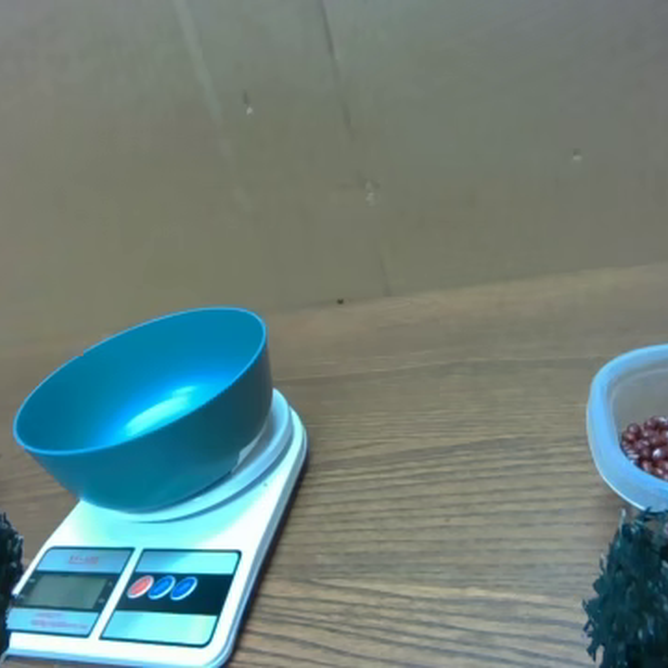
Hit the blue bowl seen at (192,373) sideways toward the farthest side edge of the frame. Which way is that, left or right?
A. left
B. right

B

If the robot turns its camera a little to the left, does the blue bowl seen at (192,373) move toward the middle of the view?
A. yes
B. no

A

